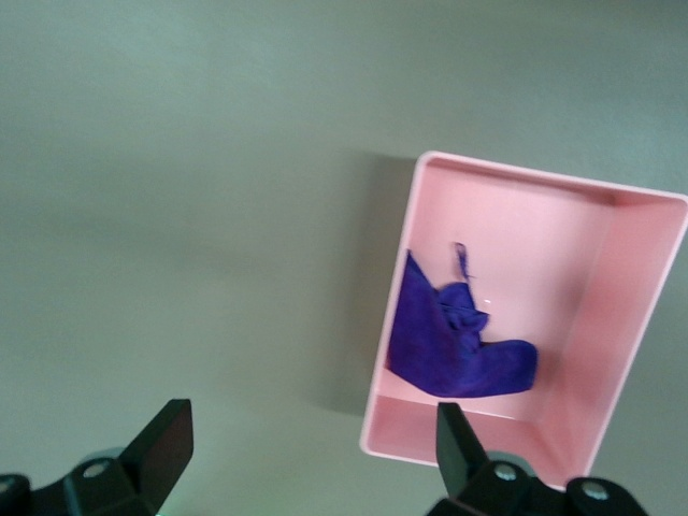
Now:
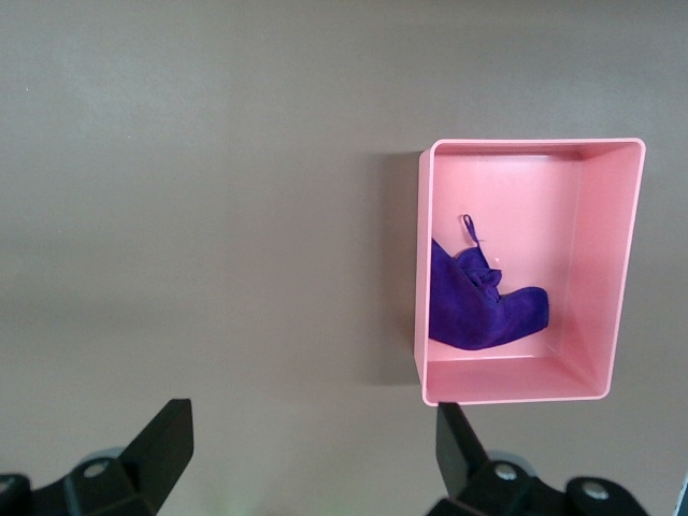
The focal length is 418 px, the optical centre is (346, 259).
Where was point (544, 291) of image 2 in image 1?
[535, 349]
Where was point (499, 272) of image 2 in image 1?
[486, 316]
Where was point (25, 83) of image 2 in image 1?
out of view
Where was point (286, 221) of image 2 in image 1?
[254, 211]
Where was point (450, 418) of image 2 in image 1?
on the gripper
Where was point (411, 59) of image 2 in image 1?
[428, 48]
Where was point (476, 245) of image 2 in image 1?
[465, 281]
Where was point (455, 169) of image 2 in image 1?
[455, 188]
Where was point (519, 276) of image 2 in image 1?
[510, 326]
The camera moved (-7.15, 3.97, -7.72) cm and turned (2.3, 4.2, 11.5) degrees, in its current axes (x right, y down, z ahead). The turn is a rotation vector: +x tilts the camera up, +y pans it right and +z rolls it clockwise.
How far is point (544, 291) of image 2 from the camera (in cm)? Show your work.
Match in image 1: (535, 349)
Lens distortion: small
With the camera's turn undone = (535, 349) rotated by (-2.3, -4.2, -11.5) degrees = (516, 328)
Parallax in y = 328 − 291 = 37 px
Pixels from centre = 328 − 259 = 69 px
Depth = (focal length × move down − pixels from centre × move ahead) / parallax = (418 × 3.97 − 69 × (-7.72)) / 37 = (1659.46 − (-532.68)) / 37 = 2192.14 / 37 = 59.2 cm
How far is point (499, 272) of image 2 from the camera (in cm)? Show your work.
Match in image 1: (486, 316)
Lens distortion: small
With the camera's turn undone = (486, 316) rotated by (-2.3, -4.2, -11.5) degrees = (463, 306)
Parallax in x = 463 − 499 = -36 px
Pixels from centre = 463 − 346 = 117 px
Depth = (focal length × move right − pixels from centre × move ahead) / parallax = (418 × (-7.15) − 117 × (-7.72)) / (-36) = (-2988.7 − (-903.24)) / (-36) = -2085.46 / (-36) = 57.9 cm
